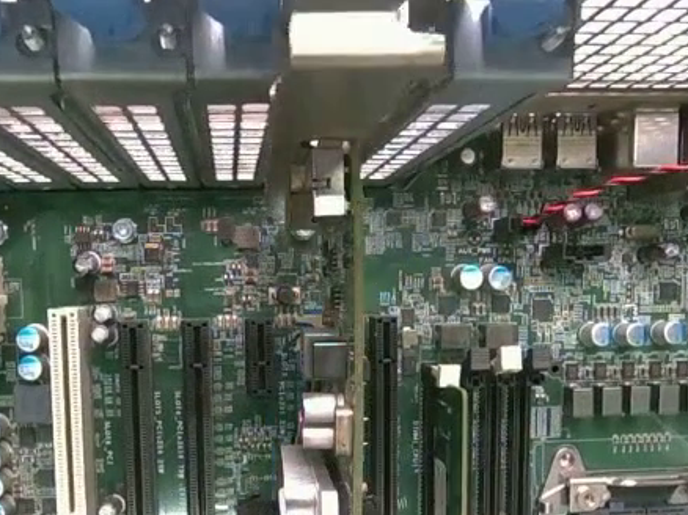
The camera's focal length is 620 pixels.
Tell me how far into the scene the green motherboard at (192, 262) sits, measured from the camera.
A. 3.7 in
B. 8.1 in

B

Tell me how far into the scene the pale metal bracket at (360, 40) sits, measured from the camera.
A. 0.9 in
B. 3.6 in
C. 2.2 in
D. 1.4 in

B

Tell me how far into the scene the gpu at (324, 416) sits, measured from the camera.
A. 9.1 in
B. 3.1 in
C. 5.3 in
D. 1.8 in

C

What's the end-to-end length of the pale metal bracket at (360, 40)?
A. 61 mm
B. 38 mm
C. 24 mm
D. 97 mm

C

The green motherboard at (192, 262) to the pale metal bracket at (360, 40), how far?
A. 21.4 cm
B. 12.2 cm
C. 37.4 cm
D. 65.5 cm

B

